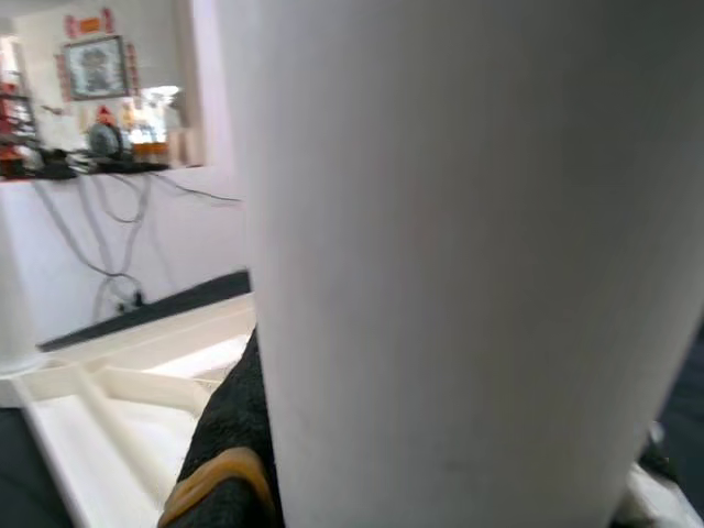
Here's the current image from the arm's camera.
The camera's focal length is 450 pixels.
The camera is separated from the spot at pixel (642,352) by 5.1 cm.
Measured from the camera, the spot at pixel (329,428) is 5.8 cm away.
A string stretched from the spot at pixel (406,122) to the spot at pixel (329,428) would measure 3.9 cm.
The real-world distance between the spot at pixel (642,352) and the spot at pixel (631,397) is approximately 0.6 cm.
Going straight from the spot at pixel (656,20) to the spot at pixel (529,420) covers 4.1 cm.
Measured from the camera, the spot at pixel (513,491) is 5.6 cm away.
The estimated depth of the spot at pixel (406,122) from the camera is 4.2 cm.
